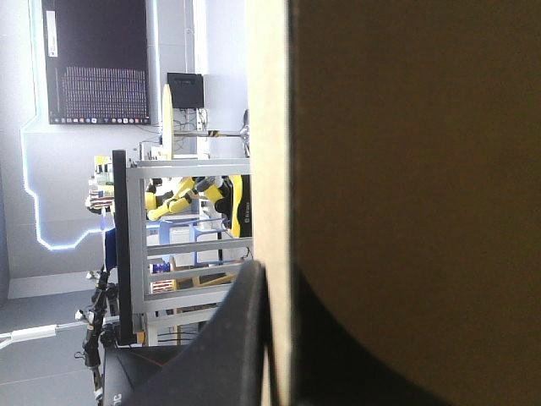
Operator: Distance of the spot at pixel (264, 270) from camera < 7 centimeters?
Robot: Nope
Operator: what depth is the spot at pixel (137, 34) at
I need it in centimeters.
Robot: About 501.9 centimeters.
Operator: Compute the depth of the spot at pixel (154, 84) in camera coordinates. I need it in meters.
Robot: That's 5.151 meters.
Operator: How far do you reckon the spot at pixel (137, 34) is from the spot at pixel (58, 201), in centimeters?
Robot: approx 217.9 centimeters
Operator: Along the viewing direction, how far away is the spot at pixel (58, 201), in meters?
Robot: About 4.898 meters.
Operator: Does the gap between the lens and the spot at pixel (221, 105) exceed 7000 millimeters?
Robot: Nope
